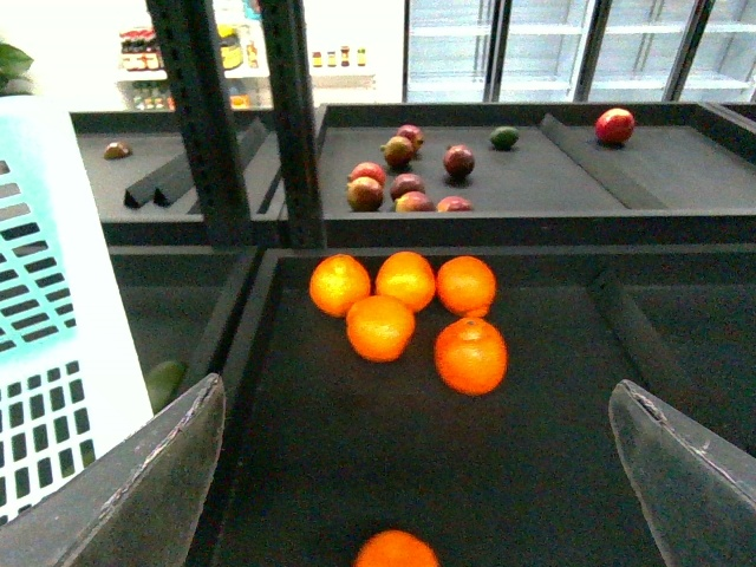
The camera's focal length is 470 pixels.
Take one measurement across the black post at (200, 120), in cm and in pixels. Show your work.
True span ≈ 7.5 cm
Edges: (180, 126), (231, 112)
Span in the image = √((231 - 180)² + (126 - 112)²) = 53 px
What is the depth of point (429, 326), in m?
0.707
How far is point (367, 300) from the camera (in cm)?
65.2
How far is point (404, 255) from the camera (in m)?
0.726
